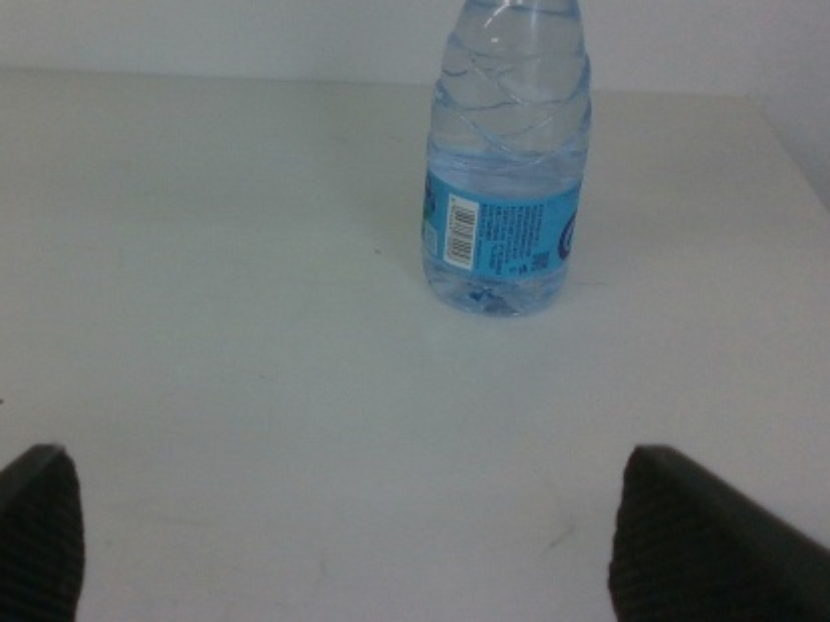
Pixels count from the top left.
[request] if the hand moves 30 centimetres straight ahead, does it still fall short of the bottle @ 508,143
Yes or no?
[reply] No.
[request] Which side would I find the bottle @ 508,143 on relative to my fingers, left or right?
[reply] It's right for the bottle @ 508,143.
